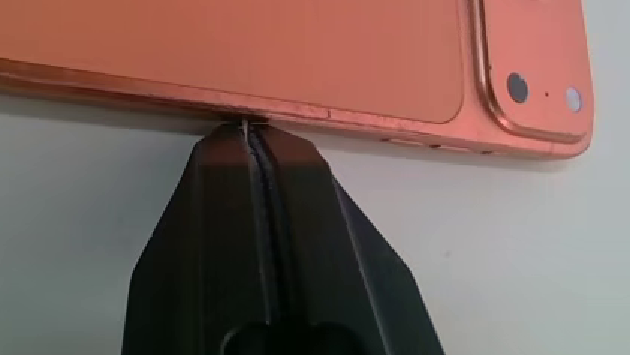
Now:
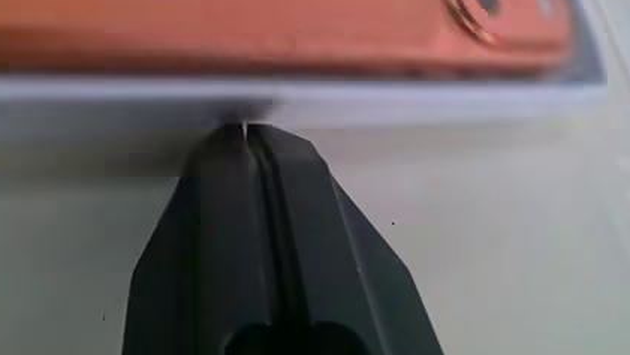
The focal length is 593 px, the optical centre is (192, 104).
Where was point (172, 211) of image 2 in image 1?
on the gripper
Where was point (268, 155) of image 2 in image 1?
on the gripper
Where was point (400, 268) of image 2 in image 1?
on the gripper
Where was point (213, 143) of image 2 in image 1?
on the gripper
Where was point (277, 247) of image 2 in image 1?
on the gripper
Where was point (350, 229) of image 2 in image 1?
on the gripper
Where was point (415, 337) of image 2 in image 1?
on the gripper
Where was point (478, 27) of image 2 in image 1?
moved
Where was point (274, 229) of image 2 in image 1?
on the gripper
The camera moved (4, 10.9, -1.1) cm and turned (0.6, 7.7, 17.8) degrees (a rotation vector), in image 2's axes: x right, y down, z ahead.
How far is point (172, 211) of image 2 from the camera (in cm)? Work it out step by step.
In image 1: it moves with the camera, so can't triangulate
Estimated depth: about 7.2 cm
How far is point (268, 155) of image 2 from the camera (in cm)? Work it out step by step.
In image 1: it moves with the camera, so can't triangulate
Estimated depth: about 7.6 cm
